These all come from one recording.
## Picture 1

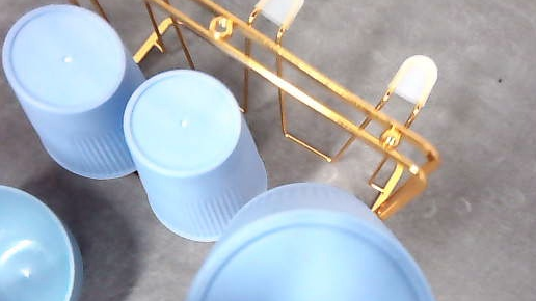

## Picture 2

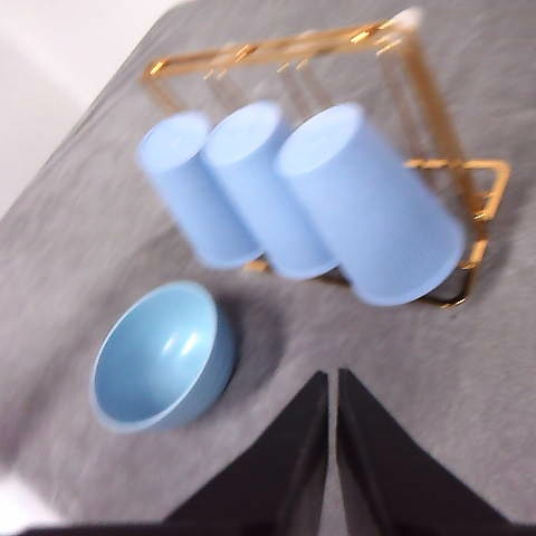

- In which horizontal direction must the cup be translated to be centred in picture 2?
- left
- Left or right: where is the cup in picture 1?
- left
